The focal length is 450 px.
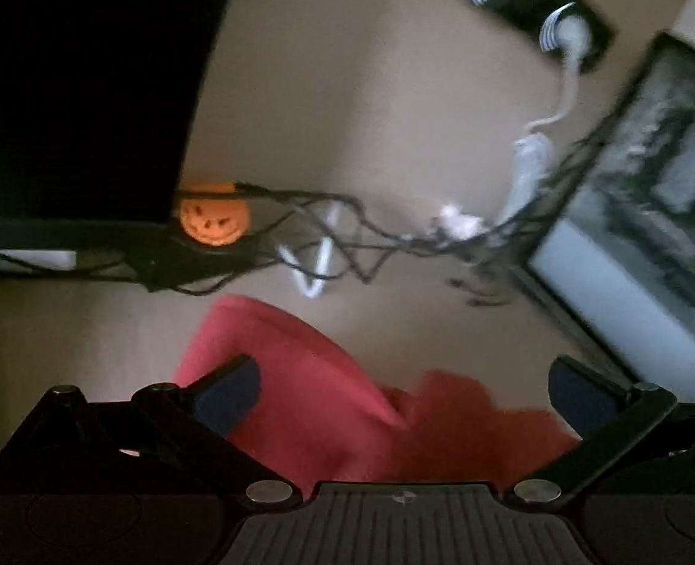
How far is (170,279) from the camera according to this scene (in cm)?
34.5

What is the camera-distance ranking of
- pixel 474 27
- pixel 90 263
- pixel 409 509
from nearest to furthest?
pixel 409 509 < pixel 90 263 < pixel 474 27

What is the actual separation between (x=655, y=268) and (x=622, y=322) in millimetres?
82

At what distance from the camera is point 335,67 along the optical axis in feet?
1.29

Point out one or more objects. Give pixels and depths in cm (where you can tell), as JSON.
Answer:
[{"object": "small orange pumpkin", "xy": [213, 218], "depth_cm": 36.2}, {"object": "red garment", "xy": [339, 406]}, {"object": "beige desk", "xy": [96, 345], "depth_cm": 27.7}, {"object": "dark monitor", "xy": [66, 59], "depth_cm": 17.3}]

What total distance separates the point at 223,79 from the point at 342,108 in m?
0.13

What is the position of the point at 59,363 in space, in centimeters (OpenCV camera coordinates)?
(-18.7, 5.5, 25.2)

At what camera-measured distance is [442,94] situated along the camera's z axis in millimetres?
471

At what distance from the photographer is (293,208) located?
1.473ft

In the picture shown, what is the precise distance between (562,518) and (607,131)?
58.3cm

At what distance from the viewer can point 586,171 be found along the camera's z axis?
531mm

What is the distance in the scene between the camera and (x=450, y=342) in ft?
1.44

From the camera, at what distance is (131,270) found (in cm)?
32.8

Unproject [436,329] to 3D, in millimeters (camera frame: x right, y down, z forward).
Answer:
(86, 46, 444)

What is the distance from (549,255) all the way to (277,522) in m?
0.60

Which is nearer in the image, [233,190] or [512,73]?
[233,190]

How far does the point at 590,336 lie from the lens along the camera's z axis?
0.54 meters
